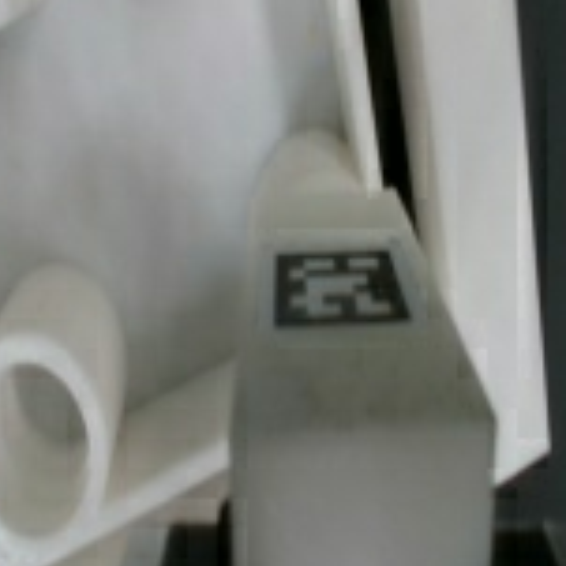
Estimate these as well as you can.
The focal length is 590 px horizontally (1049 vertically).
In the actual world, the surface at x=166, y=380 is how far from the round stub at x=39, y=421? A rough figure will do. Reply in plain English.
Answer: About 3 cm, straight-line.
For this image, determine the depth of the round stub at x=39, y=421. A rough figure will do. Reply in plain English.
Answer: About 16 cm.
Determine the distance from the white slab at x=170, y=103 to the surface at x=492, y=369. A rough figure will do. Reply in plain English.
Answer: Somewhere around 9 cm.
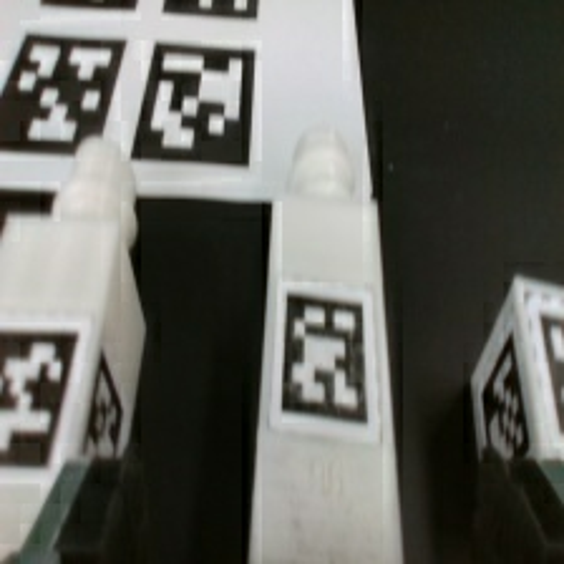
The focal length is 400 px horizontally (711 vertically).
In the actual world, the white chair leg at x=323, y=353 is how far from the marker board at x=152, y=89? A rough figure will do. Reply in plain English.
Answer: About 12 cm, straight-line.
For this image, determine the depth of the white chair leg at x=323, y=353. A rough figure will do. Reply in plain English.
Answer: About 10 cm.
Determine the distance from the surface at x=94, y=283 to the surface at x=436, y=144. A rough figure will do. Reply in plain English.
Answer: Somewhere around 14 cm.
